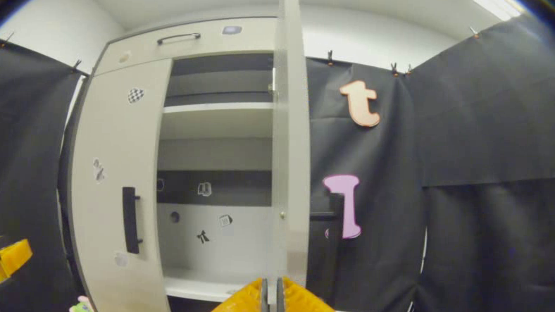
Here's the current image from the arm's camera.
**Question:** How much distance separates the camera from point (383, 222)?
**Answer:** Approx. 92.5 cm.

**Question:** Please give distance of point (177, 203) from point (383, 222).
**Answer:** Approx. 87.4 cm.

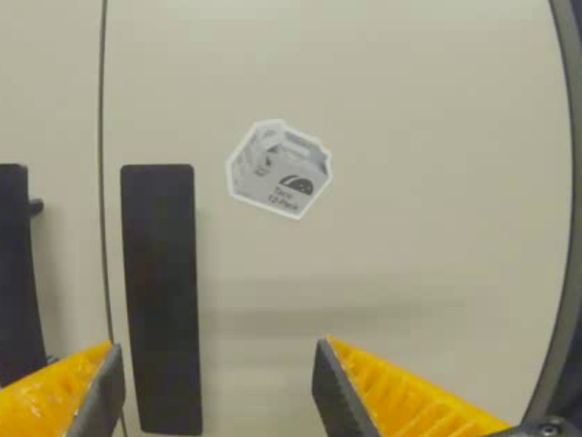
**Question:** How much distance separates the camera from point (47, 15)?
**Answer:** Approx. 17.9 cm.

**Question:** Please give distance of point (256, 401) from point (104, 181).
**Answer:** Approx. 14.7 cm.

